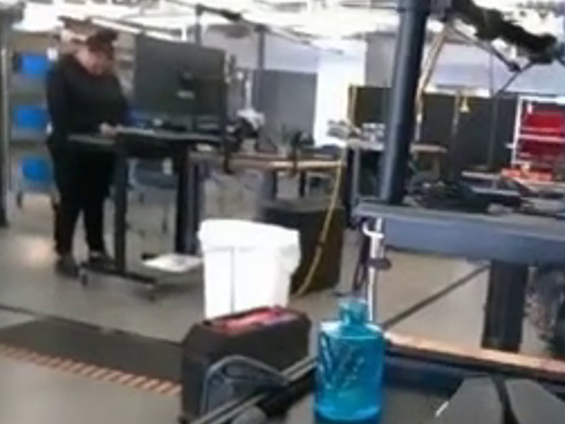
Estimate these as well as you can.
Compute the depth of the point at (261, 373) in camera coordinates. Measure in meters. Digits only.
0.707
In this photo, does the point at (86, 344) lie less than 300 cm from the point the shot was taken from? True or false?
False.
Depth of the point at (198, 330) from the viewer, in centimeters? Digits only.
250.8
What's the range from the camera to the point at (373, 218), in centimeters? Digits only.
118.6
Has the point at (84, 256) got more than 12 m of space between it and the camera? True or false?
False.
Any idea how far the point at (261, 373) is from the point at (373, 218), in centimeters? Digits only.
52.7
